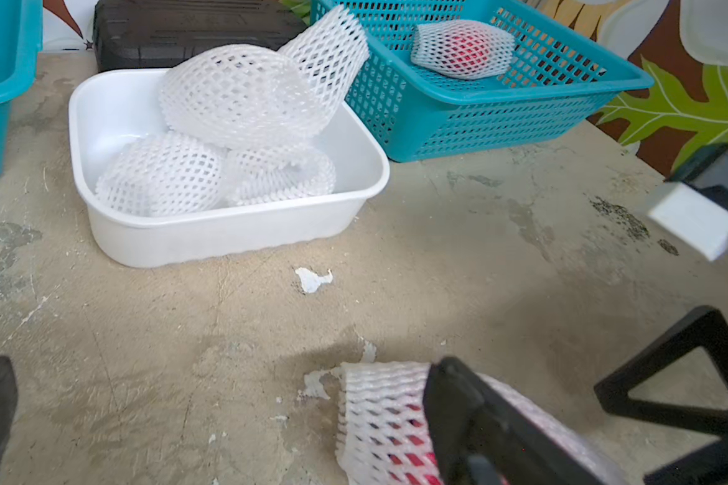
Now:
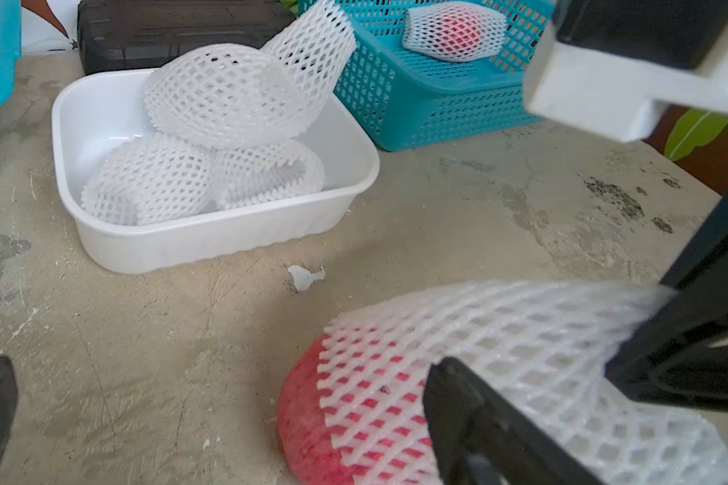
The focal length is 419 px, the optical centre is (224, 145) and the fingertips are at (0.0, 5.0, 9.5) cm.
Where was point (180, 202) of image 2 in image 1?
[192, 198]
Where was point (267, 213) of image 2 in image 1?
[278, 212]
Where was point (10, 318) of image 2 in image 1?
[20, 305]
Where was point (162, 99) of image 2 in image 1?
[177, 97]
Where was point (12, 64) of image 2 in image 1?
[34, 55]
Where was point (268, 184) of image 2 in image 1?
[281, 183]
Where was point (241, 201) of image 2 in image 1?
[253, 199]
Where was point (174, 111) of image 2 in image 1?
[189, 109]
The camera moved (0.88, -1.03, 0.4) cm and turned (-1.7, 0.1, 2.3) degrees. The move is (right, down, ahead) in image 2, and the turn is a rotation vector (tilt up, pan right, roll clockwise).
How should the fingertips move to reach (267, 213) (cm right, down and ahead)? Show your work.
Match in image 1: (278, 212)
Lens distortion: small
Without the rotation = (278, 212) rotated by (1.7, -0.1, -2.3) degrees = (279, 197)
Disparity in y = 197 − 213 = -16 px
Pixels from centre = 197 − 145 = 52 px
Depth = (focal length × move down − pixels from centre × move ahead) ÷ disparity = (419 × (-1.03) − 52 × 0.4) ÷ (-16) = (-431.57 − 20.8) ÷ (-16) = -452.37 ÷ (-16) = 28.3 cm
Right of the camera ≈ 2.9 cm
Down from the camera ≈ 4.3 cm
Offset = (right, down, depth) − fingertips = (2.9, 4.3, 28.3) − (0.0, 5.0, 9.5) = (2.9, -0.7, 18.8) cm
Between the fingers? no
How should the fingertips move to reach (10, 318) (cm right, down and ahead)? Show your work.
Match in image 1: (20, 305)
Lens distortion: small
Without the rotation = (20, 305) rotated by (1.7, -0.1, -2.3) degrees = (28, 299)
Disparity in y = 299 − 318 = -19 px
Pixels from centre = 299 − 145 = 154 px
Depth = (focal length × move down − pixels from centre × move ahead) ÷ disparity = (419 × (-1.03) − 154 × 0.4) ÷ (-19) = (-431.57 − 61.6) ÷ (-19) = -493.17 ÷ (-19) = 26.0 cm
Right of the camera ≈ -13.2 cm
Down from the camera ≈ 10.1 cm
Offset = (right, down, depth) − fingertips = (-13.2, 10.1, 26.0) − (0.0, 5.0, 9.5) = (-13.2, 5.1, 16.5) cm
Between the fingers? no
